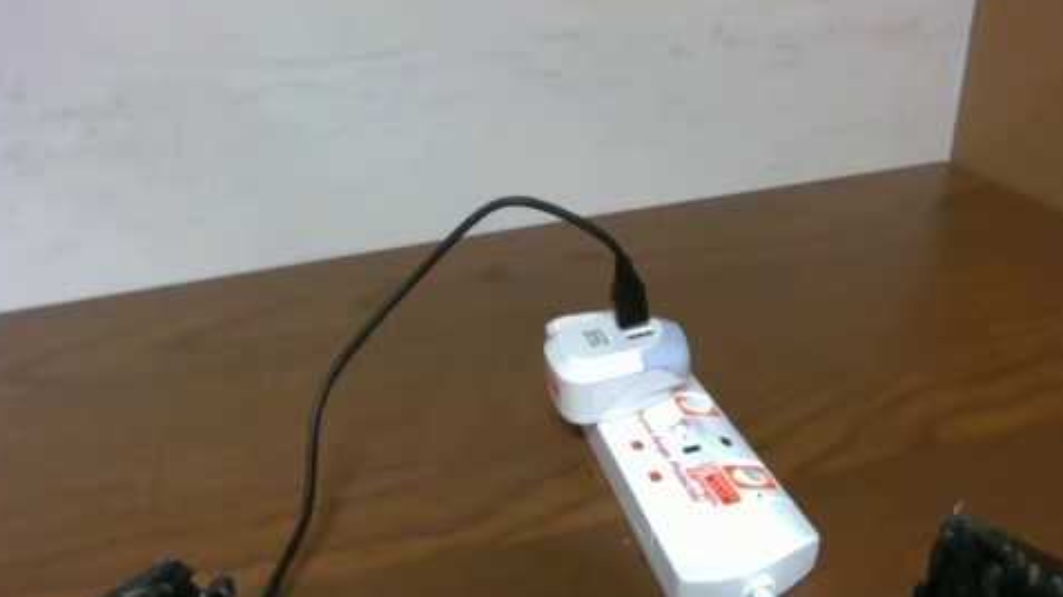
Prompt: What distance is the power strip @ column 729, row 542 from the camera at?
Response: 28.6 centimetres

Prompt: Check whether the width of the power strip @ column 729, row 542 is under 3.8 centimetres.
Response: no

